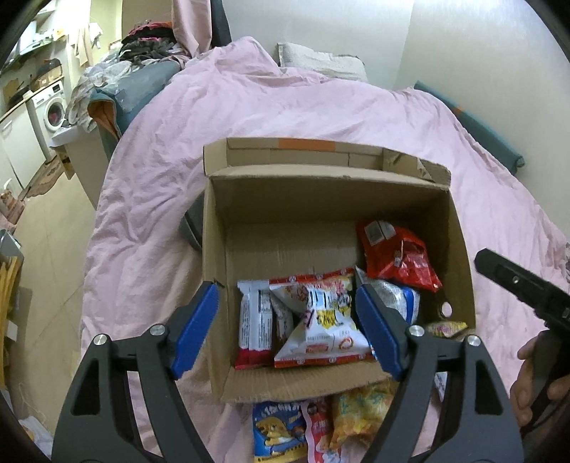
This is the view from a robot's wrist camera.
Input: Estimate the camera's range to the creased red foil bag at 395,256.
Output: 0.224 meters or so.
Input: What's the distance to the flat white-and-red wrapper at 255,320 from the camera position?
Output: Its depth is about 0.218 meters.
Input: Find the distance between the glossy white puffed bag at 320,320 and the camera.
Output: I'd say 0.185 meters.
Input: Identify whichever of the pale pillow at 320,60 and the spot at pixel 149,185 lies farther from the camera.
Output: The farther one is the pale pillow at 320,60.
Input: Which one is closer to the lens, the cardboard box at 249,199 or the wrinkled pink bedspread at 285,106, in this image?
Output: The cardboard box is nearer the lens.
Input: What's the distance to the spot at pixel 206,130 from the camera position?
Output: That's 0.437 meters.
Input: whether the spot at pixel 214,379 is farther from the viewer than the spot at pixel 199,263
Output: No
Input: Can you see whether the spot at pixel 362,151 or the spot at pixel 351,225 is farther from the camera?
Output: the spot at pixel 362,151
